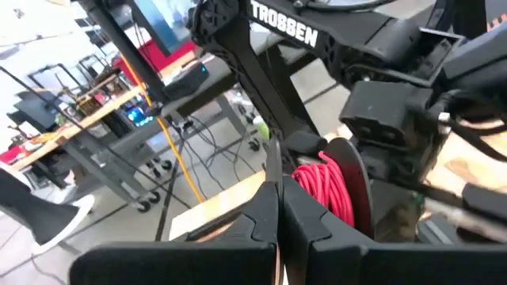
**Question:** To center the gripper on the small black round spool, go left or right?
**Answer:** Easy: right.

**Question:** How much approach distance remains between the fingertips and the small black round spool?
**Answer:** Close to 1.9cm.

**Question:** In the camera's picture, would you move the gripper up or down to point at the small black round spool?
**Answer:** Up, in the image.

